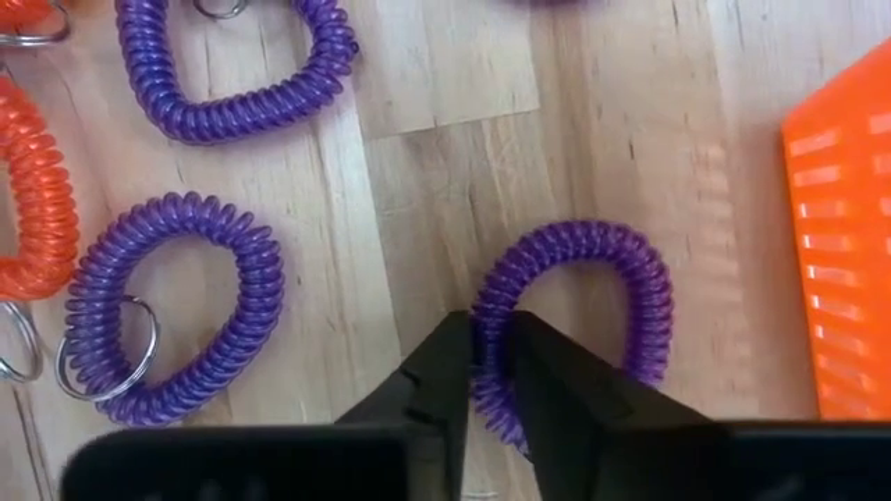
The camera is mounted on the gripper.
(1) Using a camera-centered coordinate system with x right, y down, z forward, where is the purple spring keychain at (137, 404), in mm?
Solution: (-75, 36, 106)
